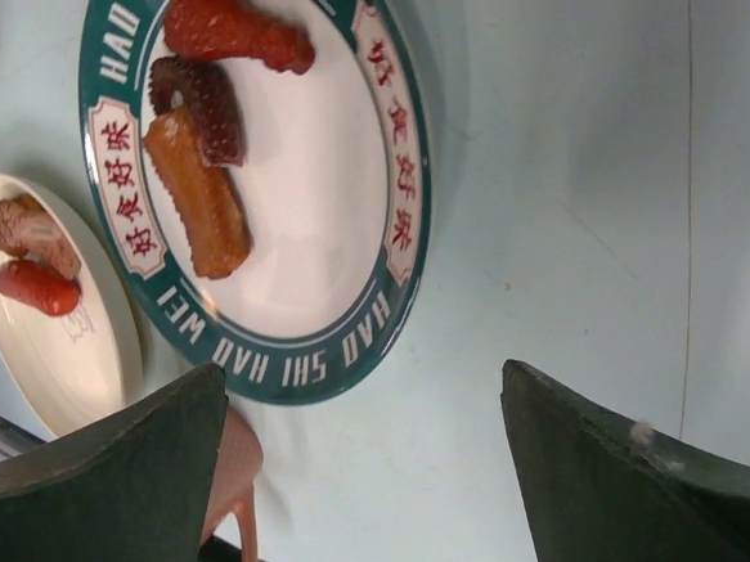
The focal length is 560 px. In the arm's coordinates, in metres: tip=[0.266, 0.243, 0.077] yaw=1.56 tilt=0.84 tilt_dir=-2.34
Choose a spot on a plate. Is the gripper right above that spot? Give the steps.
Plate: pixel (297, 322)
Going straight down, the gripper lands at: (476, 311)
Gap right in the picture ≈ -0.083 m
Gap up in the picture ≈ -0.022 m
Picture right, in the arm's axes = (cos(yaw), sin(yaw)) = (cos(1.56), sin(1.56)) = (0.011, 1.000)
Picture up, in the arm's axes = (-sin(yaw), cos(yaw)) = (-1.000, 0.011)
Move = gap right × picture right + gap up × picture up = -0.083 × (0.011, 1.000) + (-0.022) × (-1.000, 0.011) = (0.021, -0.083) m
Goal = tip + move = (0.266, 0.243) + (0.021, -0.083) = (0.287, 0.160) m
Length of the move = √(0.021² + (-0.083)²) = 0.086 m
Lined up (within 0.02 m)? 0.086 ≥ 0.02, so no
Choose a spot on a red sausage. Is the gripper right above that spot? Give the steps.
Red sausage: pixel (28, 282)
Going straight down, the gripper lands at: (476, 311)
Gap right in the picture ≈ -0.301 m
Gap up in the picture ≈ -0.037 m (as if seen from straight overhead; perspective puts the point's pixel above the landing spot)
Picture right, in the arm's axes = (cos(yaw), sin(yaw)) = (cos(1.56), sin(1.56)) = (0.011, 1.000)
Picture up, in the arm's axes = (-sin(yaw), cos(yaw)) = (-1.000, 0.011)
Move = gap right × picture right + gap up × picture up = -0.301 × (0.011, 1.000) + (-0.037) × (-1.000, 0.011) = (0.034, -0.301) m
Goal = tip + move = (0.266, 0.243) + (0.034, -0.301) = (0.300, -0.058) m
Length of the move = √(0.034² + (-0.301)²) = 0.303 m
Lined up (within 0.02 m)? 0.303 ≥ 0.02, so no
